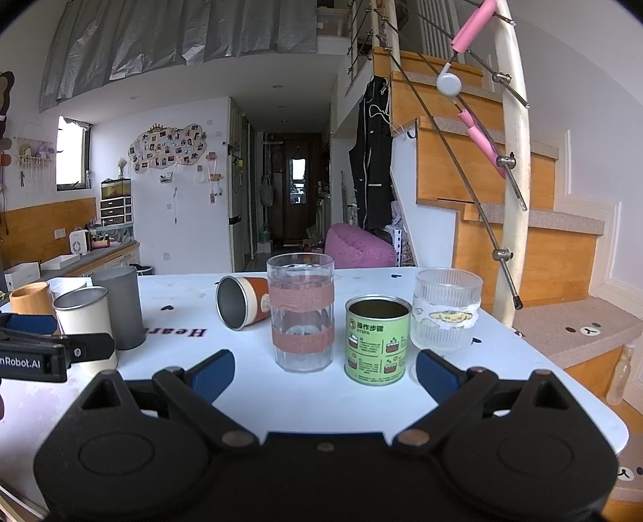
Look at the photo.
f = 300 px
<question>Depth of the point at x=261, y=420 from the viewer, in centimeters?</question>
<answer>25.7 centimeters.</answer>
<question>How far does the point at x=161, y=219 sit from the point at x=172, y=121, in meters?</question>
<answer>1.056 meters.</answer>
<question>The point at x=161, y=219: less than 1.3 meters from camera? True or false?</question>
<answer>False.</answer>
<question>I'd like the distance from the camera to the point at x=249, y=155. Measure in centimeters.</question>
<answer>379.7 centimeters.</answer>
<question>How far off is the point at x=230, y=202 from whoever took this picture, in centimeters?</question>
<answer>285.8 centimeters.</answer>
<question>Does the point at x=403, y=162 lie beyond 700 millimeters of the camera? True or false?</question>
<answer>True.</answer>
